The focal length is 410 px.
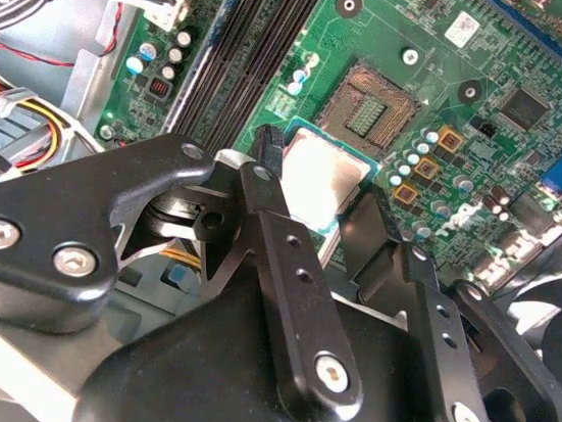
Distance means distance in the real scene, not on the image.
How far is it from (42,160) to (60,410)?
0.166 metres

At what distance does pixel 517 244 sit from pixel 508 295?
2.16 inches

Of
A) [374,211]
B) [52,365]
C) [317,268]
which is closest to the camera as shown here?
[52,365]

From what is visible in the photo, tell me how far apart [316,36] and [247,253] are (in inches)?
5.39

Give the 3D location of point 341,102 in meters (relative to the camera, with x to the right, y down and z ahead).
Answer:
(0.031, -0.055, 0.204)

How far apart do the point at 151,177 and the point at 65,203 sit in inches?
0.85

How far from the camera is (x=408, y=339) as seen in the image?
0.092 meters

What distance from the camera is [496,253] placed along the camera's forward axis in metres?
0.247

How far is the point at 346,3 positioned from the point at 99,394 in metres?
0.183

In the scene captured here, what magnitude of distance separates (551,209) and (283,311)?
224mm

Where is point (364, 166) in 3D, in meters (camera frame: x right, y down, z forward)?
(0.031, -0.017, 0.151)

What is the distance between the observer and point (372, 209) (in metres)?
0.145

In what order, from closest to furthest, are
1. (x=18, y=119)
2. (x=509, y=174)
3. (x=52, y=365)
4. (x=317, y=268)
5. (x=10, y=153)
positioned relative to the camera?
(x=52, y=365) < (x=317, y=268) < (x=10, y=153) < (x=18, y=119) < (x=509, y=174)

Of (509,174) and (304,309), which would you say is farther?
(509,174)

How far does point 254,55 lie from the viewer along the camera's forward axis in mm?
193

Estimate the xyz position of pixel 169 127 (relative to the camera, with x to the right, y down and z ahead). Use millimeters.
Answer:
(-52, -39, 190)

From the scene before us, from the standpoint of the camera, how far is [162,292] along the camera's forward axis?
28.8cm

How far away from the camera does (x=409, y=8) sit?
7.16 inches

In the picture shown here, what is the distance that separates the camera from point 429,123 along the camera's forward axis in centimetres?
21.0

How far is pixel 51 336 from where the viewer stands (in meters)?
0.064

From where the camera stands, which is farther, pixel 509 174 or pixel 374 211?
pixel 509 174

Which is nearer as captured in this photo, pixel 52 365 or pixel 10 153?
pixel 52 365

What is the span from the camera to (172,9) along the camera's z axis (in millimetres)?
165
